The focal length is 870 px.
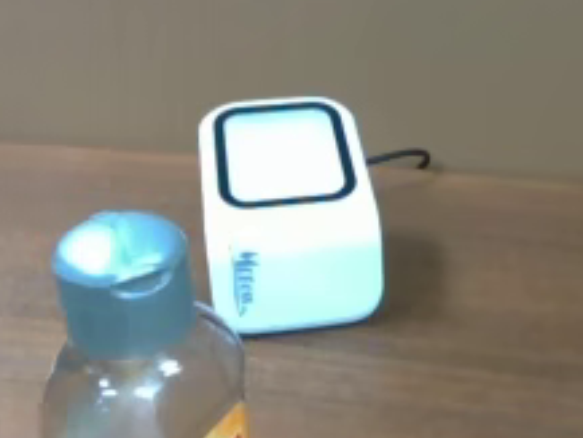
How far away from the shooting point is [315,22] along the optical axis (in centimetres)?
61.5

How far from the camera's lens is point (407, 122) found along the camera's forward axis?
0.63 metres

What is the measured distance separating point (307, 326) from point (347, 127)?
0.379ft

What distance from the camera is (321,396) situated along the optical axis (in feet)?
1.36

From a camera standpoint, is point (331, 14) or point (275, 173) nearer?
point (275, 173)

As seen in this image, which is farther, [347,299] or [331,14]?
[331,14]

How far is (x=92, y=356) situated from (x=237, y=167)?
0.879 ft

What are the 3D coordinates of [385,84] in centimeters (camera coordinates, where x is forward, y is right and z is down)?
(62.1, 6.9, -9.7)

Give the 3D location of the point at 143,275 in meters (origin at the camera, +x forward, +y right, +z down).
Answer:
(0.203, -0.032, 0.013)

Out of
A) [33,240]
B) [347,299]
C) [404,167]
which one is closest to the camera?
[347,299]

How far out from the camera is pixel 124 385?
0.703 ft

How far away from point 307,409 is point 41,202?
304 millimetres

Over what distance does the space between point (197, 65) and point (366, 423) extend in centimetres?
35.1

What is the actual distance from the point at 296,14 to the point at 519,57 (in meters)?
0.16

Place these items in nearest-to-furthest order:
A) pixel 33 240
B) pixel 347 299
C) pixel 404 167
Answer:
1. pixel 347 299
2. pixel 33 240
3. pixel 404 167

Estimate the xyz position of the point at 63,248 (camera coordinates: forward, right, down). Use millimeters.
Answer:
(210, -52, 7)

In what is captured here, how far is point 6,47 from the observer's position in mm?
702

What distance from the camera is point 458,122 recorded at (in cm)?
61.7

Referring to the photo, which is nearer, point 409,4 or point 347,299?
point 347,299

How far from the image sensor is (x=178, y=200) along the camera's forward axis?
61.4 centimetres

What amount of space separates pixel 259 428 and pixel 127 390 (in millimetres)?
190

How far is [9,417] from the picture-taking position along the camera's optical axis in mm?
417

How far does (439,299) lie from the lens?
0.48 metres
